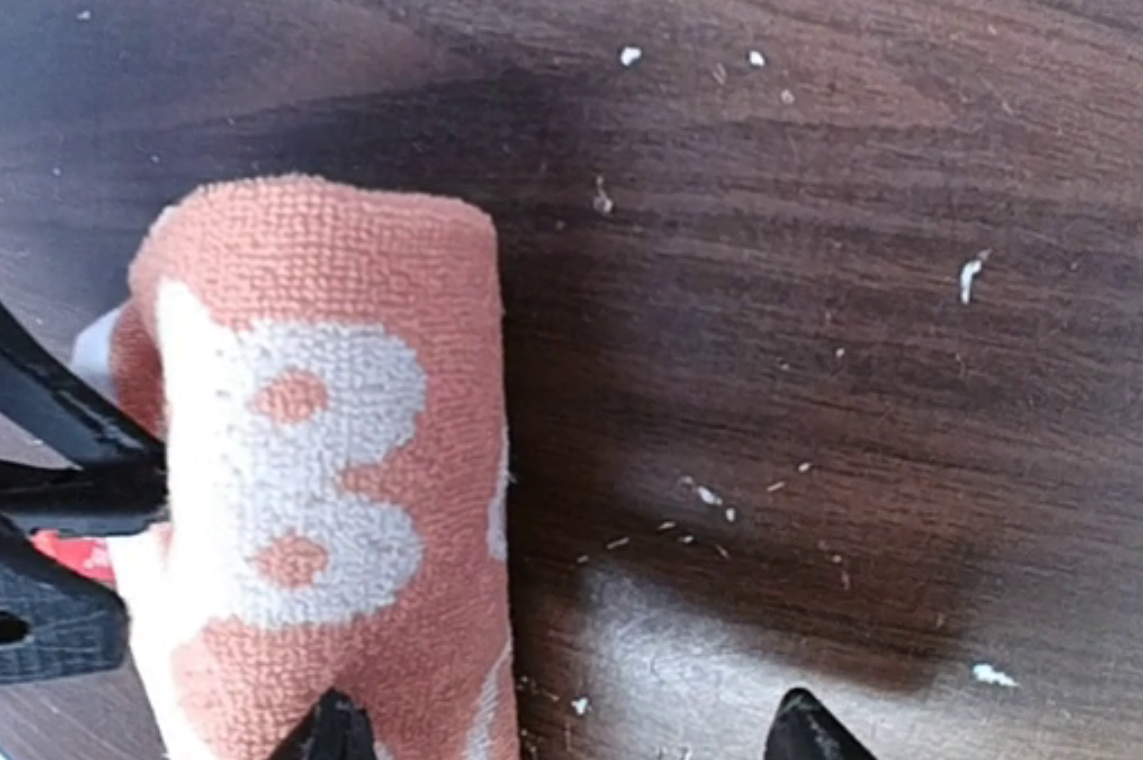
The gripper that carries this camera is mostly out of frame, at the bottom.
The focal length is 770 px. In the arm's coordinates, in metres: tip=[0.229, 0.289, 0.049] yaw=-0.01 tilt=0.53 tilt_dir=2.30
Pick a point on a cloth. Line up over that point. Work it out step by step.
Cloth: at (304, 336)
Where the gripper would land: (647, 623)
Error right in the image ≈ -0.027 m
Error up in the image ≈ 0.055 m
Image right, in the arm's axes = (cos(yaw), sin(yaw)) = (cos(-0.01), sin(-0.01)) = (1.000, -0.010)
Image up, in the arm's axes = (-sin(yaw), cos(yaw)) = (0.010, 1.000)
Move = error right * image right + error up * image up = -0.027 * (1.000, -0.010) + 0.055 * (0.010, 1.000) = (-0.026, 0.055) m
Target = tip + move = (0.229, 0.289) + (-0.026, 0.055) = (0.203, 0.344) m
Length of the move = sqrt((-0.026)^2 + 0.055^2) = 0.061 m
Lined up to begin with (within 0.02 m)? 0.061 >= 0.02, so no
